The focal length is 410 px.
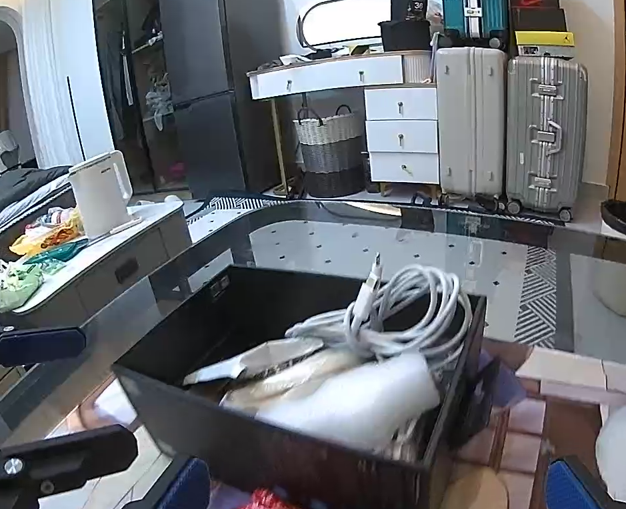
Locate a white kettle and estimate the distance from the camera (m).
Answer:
(99, 195), 1.089 m

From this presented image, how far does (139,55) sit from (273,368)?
3.09 metres

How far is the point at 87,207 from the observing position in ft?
3.58

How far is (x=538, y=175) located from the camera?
1.65 metres

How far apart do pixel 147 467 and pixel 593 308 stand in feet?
1.32

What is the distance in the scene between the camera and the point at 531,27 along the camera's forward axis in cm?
150.3

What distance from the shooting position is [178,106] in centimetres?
248.4

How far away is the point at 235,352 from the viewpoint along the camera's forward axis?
28.2 centimetres

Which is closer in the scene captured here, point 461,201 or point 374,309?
point 374,309

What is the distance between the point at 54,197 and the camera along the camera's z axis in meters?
1.64

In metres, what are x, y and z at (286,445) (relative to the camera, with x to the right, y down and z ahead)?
(-0.012, 0.076, 0.152)

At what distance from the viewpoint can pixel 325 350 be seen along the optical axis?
0.23 meters

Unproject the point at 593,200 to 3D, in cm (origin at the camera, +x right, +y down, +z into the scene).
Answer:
(145.7, -36.9, 181.5)

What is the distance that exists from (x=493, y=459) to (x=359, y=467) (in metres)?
0.11

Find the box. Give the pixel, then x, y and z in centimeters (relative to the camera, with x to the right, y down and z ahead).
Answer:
(291, 463), at (-1.1, 8.8, 15.8)

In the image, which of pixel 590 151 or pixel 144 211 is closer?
pixel 144 211

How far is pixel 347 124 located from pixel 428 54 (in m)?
0.62

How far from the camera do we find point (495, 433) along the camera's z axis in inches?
8.18

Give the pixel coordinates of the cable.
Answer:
(405, 303)

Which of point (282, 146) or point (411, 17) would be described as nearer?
point (411, 17)
